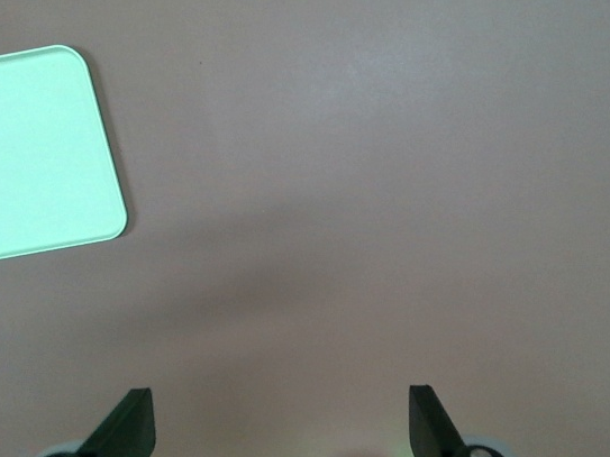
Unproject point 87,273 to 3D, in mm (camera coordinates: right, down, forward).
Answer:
(-323, 67, 645)

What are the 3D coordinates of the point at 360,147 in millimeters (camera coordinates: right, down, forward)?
(76, -112, 603)

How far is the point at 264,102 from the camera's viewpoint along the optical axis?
592mm

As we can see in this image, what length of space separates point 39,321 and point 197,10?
1.673ft

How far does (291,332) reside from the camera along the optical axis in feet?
2.168

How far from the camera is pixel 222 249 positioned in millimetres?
635

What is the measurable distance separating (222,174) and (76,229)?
0.227 meters

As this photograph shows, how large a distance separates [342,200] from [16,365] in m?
0.568

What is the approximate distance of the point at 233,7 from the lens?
56.7 cm

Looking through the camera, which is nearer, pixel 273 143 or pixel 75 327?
pixel 273 143

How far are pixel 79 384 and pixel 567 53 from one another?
33.96 inches

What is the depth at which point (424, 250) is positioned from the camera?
632 millimetres

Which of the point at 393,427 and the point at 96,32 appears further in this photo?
the point at 393,427

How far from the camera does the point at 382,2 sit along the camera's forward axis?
564mm

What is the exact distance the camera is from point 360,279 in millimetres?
642

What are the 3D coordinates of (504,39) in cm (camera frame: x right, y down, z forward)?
(26.5, -25.0, 57.1)

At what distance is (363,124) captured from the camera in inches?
23.47

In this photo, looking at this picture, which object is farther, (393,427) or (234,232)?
(393,427)

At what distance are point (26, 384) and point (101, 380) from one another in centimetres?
12.1

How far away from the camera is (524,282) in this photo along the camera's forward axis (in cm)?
64.1

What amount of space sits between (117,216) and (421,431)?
1.913 feet
